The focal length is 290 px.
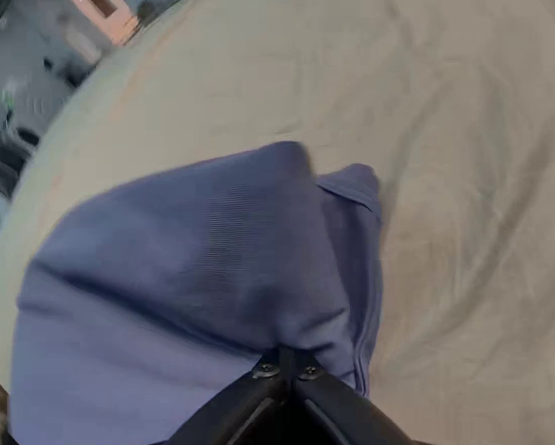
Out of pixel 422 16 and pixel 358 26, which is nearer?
pixel 422 16

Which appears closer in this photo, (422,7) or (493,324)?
(493,324)

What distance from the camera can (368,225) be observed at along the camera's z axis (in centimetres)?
10.7

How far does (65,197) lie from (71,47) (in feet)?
25.819

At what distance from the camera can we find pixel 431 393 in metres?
0.072

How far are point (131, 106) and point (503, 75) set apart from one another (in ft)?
1.231

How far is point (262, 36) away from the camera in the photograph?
22.6 centimetres

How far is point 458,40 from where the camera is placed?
12.1cm

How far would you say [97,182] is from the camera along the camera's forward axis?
27.0cm

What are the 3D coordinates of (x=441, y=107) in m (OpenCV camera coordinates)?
(0.074, -0.053, 0.111)

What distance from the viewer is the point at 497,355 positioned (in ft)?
0.214

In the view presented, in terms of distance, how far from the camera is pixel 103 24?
16.632 feet

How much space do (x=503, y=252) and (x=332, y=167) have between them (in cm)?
8.0

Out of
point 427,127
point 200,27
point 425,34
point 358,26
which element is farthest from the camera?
point 200,27

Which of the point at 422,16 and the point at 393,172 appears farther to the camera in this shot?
the point at 422,16

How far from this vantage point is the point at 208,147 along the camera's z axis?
0.183 m

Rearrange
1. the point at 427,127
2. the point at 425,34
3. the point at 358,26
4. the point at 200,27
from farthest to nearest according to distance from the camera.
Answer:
the point at 200,27 → the point at 358,26 → the point at 425,34 → the point at 427,127

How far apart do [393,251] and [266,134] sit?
9.8 cm

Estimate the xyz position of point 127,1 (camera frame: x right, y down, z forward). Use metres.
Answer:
(-3.435, -4.958, 4.689)

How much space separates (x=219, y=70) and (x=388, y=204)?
201mm

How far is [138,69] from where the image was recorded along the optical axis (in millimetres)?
409

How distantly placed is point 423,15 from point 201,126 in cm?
17.5

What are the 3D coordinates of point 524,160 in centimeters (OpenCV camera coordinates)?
(9.5, -2.5, 8.3)
